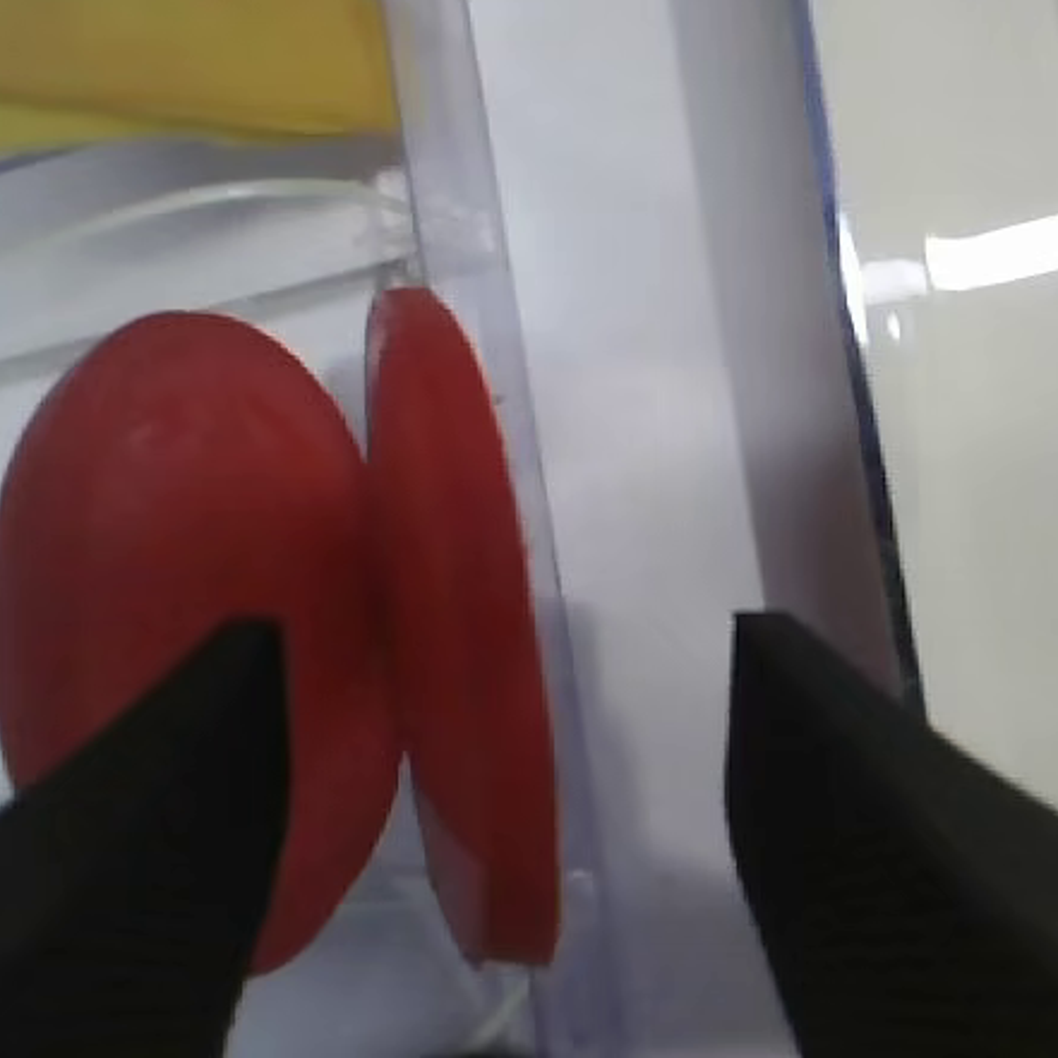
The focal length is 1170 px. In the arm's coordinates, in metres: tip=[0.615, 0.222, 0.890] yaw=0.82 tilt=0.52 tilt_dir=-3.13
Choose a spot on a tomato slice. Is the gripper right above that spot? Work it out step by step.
Tomato slice: at (466, 675)
Spot straight below the gripper: (510, 698)
Gap right in the picture ≈ -0.004 m
Gap up in the picture ≈ 0.003 m
Picture right, in the arm's axes = (cos(yaw), sin(yaw)) = (cos(0.82), sin(0.82)) = (0.682, 0.731)
Picture up, in the arm's axes = (-sin(yaw), cos(yaw)) = (-0.731, 0.682)
Move = gap right * picture right + gap up * picture up = -0.004 * (0.682, 0.731) + 0.003 * (-0.731, 0.682) = (-0.005, -0.001) m
Goal = tip + move = (0.615, 0.222) + (-0.005, -0.001) = (0.610, 0.221) m
Length of the move = sqrt((-0.005)^2 + (-0.001)^2) = 0.005 m
Lined up (within 0.02 m)? 0.005 < 0.02, so yes
